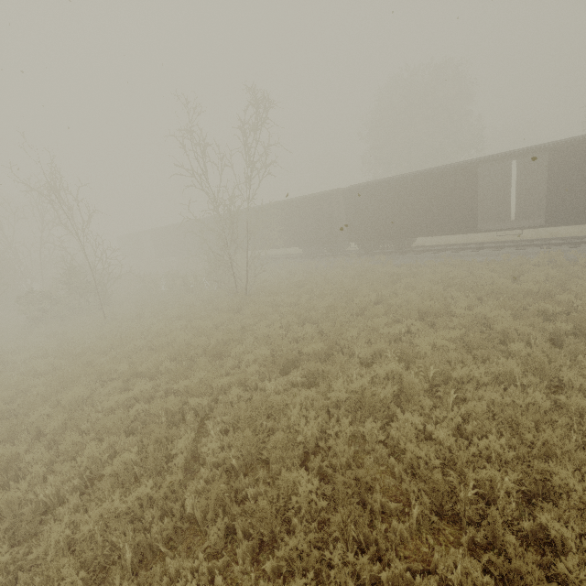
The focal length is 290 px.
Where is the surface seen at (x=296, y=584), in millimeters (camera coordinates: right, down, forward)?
(36, 3266, 3281)

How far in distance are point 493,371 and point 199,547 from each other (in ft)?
21.1

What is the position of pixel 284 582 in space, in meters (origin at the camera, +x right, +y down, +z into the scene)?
(-0.11, 3.62, 3.66)

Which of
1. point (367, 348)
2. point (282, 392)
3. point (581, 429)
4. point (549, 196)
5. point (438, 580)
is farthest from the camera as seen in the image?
point (549, 196)

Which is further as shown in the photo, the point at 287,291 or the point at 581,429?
the point at 287,291

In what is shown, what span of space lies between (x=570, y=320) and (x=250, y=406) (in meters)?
8.61

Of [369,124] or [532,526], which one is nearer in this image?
[532,526]

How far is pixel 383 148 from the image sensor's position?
1355 inches

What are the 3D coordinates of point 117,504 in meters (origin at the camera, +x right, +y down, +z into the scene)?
(-2.65, 3.19, 4.43)

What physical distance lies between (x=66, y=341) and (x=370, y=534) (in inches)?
583

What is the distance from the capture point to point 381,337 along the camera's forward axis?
29.2 feet

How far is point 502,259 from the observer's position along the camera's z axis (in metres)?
15.0

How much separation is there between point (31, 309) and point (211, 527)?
19.5 meters

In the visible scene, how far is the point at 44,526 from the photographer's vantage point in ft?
15.5

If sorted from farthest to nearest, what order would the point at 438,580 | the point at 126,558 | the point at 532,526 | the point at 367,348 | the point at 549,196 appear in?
the point at 549,196
the point at 367,348
the point at 126,558
the point at 532,526
the point at 438,580

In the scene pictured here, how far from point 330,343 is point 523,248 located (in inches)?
529

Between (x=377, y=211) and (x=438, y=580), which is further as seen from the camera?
(x=377, y=211)

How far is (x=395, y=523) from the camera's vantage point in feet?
12.8

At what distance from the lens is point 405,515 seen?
4188mm

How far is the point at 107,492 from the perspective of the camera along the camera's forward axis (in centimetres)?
479

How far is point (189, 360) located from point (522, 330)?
967 cm
